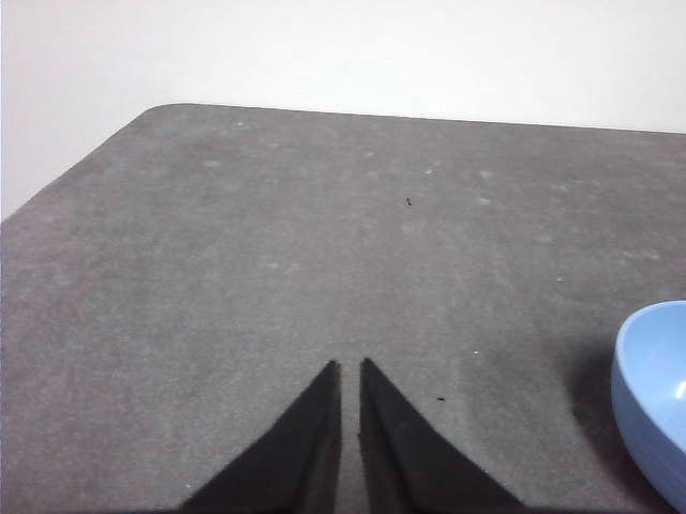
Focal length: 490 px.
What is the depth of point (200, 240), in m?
0.390
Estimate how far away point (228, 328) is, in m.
0.306
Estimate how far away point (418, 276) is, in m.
0.365
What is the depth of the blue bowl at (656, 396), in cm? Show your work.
Actual size: about 8.7 cm
Edge pixels: (648, 306), (648, 480)
Apparent size = 480 - 306 = 174 px
Distance = focal length * actual size / apparent size = 490 * 8.7 / 174 = 24.5 cm
